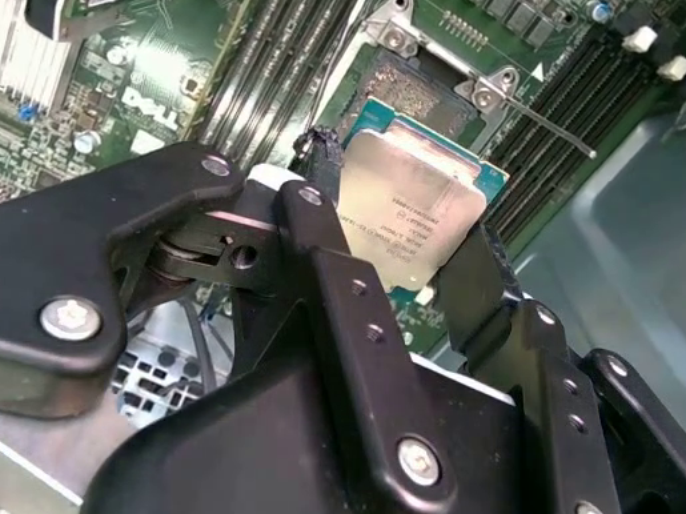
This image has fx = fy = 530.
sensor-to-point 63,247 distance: 72 millimeters
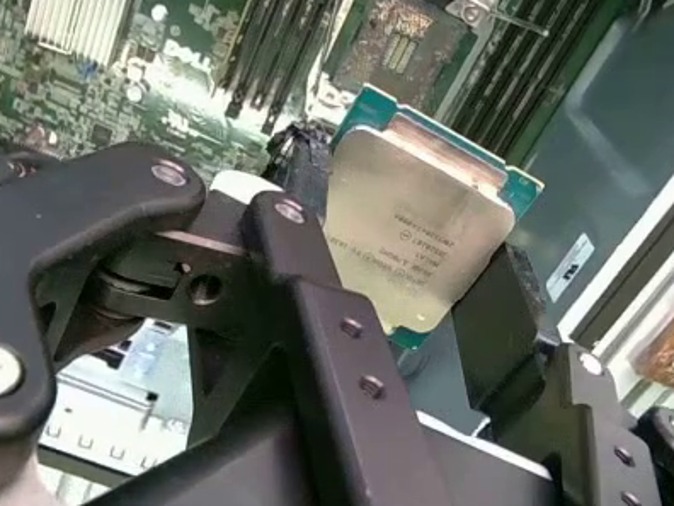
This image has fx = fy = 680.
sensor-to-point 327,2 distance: 343 millimeters
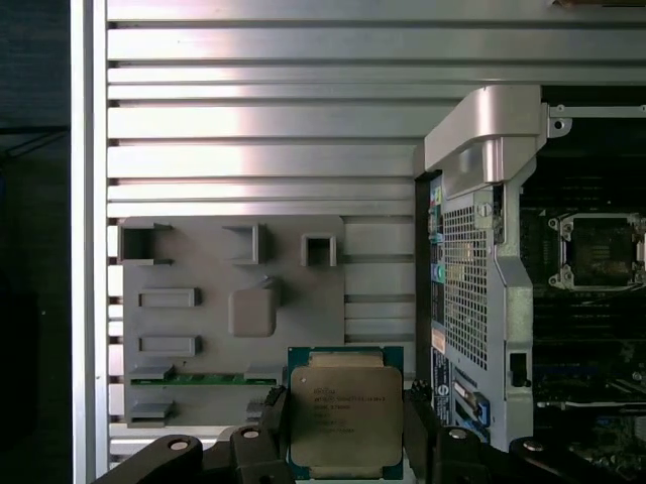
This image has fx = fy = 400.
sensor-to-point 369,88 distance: 401 millimeters
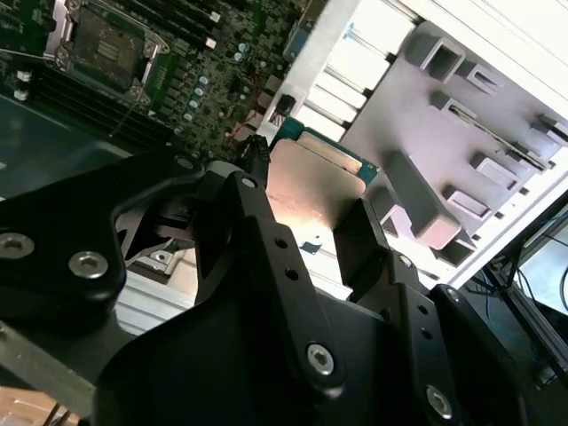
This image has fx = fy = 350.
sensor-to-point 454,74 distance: 349 millimeters
